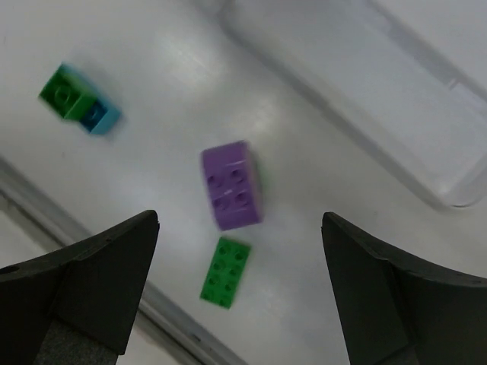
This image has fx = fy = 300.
The length of the green block at [230, 256] is what? Use a full sentence.
Answer: Lengthwise, the green block at [230, 256] comes in at around 6.4 centimeters.
How wide do my fingers need to spread to hold the green block at [230, 256]? Use a full sentence.
Answer: The width of the green block at [230, 256] is 2.9 centimeters.
Quick one: the green block at [230, 256] or the purple brick, which is farther out from the camera? Use a full sentence.
Answer: Measured from the camera, the farther of the purple brick and the green block at [230, 256] is the green block.
